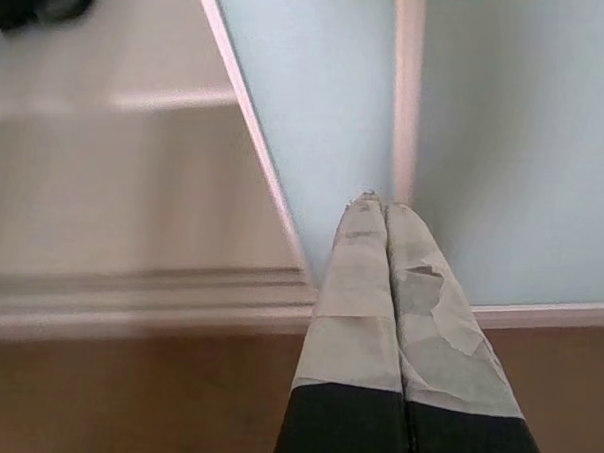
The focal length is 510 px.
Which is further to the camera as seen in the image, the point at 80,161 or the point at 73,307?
the point at 80,161

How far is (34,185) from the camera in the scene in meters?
1.15

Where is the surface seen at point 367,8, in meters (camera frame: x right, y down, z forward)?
(0.049, -0.164, 0.384)

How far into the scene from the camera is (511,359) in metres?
0.92

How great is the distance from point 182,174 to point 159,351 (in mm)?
375

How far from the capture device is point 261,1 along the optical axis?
1.280ft

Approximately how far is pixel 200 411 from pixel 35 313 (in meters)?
0.38

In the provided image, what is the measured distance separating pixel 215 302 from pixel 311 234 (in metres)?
0.33

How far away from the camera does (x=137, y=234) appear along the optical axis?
3.477ft

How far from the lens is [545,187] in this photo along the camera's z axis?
1.813ft

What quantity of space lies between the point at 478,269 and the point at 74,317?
753 mm

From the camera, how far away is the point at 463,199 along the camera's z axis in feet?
1.91

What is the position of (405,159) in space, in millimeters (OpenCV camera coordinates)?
(107, -70, 525)

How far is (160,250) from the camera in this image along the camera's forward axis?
40.74 inches

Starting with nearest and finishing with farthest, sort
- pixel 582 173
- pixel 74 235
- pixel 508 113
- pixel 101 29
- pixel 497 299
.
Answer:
pixel 508 113 < pixel 582 173 < pixel 101 29 < pixel 497 299 < pixel 74 235

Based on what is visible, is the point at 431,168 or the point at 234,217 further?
the point at 234,217

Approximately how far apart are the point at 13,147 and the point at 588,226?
120.7 centimetres

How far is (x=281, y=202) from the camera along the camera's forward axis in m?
0.65

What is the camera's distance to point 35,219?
110.7cm

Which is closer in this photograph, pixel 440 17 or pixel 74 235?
pixel 440 17

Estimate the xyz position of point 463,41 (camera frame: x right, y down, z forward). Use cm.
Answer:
(12.8, -14.7, 40.0)

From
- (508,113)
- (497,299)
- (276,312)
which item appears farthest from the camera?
(276,312)

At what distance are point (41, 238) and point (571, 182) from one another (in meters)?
1.00
